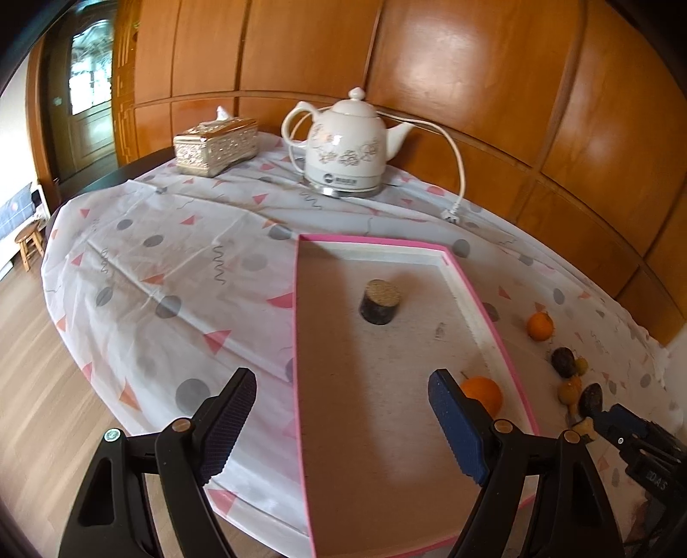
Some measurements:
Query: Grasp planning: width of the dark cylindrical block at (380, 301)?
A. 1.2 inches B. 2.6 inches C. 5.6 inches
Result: A
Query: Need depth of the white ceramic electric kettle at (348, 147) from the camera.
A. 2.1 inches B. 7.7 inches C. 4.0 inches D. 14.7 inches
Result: D
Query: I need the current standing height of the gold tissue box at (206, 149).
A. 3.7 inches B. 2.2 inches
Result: A
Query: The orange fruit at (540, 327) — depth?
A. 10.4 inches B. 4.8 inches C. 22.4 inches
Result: A
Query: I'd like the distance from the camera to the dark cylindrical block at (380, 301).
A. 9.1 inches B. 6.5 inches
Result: A
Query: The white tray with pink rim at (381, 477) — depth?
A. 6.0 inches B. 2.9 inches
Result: A
